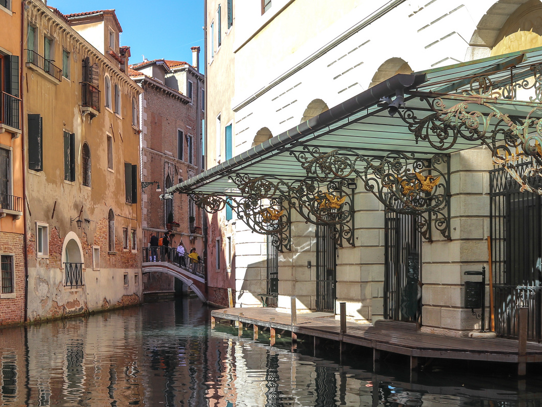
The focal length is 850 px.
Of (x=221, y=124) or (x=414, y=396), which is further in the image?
(x=221, y=124)

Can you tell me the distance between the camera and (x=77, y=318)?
95.3 ft

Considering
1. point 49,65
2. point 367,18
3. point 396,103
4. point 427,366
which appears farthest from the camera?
point 49,65

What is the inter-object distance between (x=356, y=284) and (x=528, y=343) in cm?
649

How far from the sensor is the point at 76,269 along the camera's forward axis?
1211 inches

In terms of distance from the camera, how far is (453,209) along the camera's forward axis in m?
14.5

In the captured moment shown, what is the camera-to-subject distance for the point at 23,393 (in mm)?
10761

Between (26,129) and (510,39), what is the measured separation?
667 inches

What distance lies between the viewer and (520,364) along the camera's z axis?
455 inches

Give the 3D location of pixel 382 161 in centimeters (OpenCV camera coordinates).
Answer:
(195, -74, 1515)

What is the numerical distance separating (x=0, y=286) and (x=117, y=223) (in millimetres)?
13076

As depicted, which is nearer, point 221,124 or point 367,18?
point 367,18

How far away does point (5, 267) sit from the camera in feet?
81.6

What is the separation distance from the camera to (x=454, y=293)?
14.4 m

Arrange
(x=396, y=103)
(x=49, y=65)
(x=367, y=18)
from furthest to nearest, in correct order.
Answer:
(x=49, y=65) > (x=367, y=18) > (x=396, y=103)

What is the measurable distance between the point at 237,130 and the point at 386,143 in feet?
44.4

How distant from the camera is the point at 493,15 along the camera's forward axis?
13.4 meters

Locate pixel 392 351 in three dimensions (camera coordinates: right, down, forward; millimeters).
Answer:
(1881, 2305, 13443)

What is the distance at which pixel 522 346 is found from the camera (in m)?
11.5

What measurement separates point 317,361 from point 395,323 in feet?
11.0

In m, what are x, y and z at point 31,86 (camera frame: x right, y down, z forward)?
(-7.68, -3.74, 26.85)

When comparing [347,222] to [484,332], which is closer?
[484,332]

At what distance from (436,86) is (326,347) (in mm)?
8071
